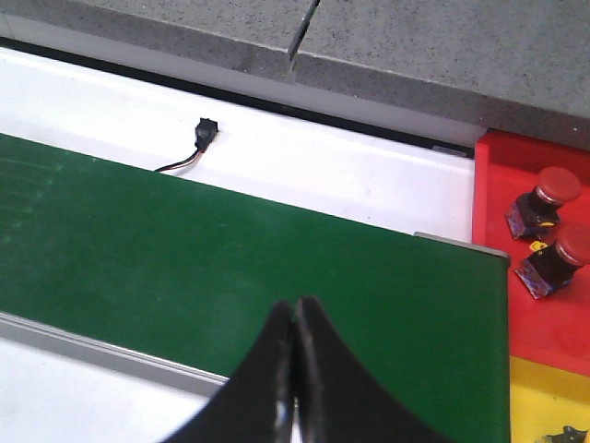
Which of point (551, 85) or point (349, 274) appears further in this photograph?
point (551, 85)

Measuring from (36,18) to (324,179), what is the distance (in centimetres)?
38.5

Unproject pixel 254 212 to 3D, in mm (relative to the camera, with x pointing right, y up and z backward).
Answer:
(-35, -1, -369)

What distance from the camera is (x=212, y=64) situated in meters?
0.500

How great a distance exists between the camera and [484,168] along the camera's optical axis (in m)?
0.461

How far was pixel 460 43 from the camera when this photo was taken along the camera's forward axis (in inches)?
18.81

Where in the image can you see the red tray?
(530,185)

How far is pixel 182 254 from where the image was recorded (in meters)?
0.343

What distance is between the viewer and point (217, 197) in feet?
1.232

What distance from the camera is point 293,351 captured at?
3.52 inches

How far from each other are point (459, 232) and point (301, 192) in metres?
0.163

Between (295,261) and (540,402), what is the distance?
0.221 meters

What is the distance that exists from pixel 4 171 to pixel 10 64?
0.858 ft

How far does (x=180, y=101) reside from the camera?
539mm

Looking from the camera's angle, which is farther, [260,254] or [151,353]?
[260,254]

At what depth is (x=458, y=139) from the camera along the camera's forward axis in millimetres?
501

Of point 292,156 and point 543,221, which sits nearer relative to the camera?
point 543,221

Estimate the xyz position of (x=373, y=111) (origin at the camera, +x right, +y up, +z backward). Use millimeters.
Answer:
(84, 112, -503)
